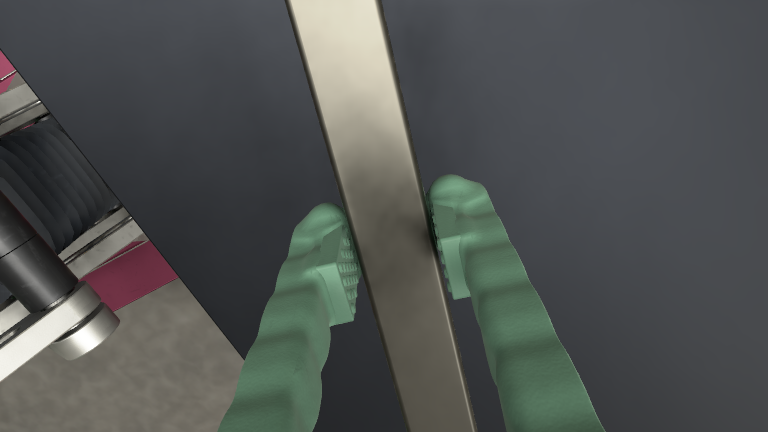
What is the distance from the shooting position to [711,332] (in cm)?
39.8

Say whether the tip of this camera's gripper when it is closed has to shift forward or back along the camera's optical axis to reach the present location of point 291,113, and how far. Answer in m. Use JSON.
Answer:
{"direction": "forward", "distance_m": 0.154}

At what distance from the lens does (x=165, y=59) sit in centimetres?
31.4

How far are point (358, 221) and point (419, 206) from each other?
1.8 centimetres

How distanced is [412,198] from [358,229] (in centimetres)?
1.8

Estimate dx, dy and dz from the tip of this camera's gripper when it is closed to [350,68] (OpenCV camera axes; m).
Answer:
(-0.012, -0.043, -0.031)

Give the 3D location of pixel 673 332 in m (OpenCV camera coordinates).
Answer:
(0.212, 0.085, 0.397)

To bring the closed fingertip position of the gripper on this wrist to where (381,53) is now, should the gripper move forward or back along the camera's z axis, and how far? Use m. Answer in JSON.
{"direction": "back", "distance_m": 0.032}

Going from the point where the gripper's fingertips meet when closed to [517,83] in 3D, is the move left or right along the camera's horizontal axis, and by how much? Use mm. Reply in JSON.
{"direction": "right", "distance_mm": 77}

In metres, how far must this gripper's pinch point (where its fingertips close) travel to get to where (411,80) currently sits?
0.172

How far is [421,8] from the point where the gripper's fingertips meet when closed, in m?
0.181

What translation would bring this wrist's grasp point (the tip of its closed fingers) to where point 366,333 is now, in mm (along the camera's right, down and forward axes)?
(-16, 80, 217)

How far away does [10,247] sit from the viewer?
16.83 inches

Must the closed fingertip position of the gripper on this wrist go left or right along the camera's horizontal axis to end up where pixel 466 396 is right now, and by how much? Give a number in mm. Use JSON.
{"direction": "right", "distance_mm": 24}

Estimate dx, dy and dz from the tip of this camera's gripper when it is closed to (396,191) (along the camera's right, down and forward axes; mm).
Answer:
(0, -11, -19)

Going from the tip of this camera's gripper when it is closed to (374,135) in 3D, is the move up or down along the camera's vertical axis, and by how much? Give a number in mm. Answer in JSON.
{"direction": "up", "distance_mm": 26}

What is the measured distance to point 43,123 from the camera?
716mm

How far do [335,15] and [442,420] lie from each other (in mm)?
133

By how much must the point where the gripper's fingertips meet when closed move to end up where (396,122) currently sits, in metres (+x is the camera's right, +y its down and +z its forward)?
(0.000, -0.029, -0.026)

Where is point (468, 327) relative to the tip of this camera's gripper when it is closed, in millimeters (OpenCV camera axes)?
(58, 76, 217)
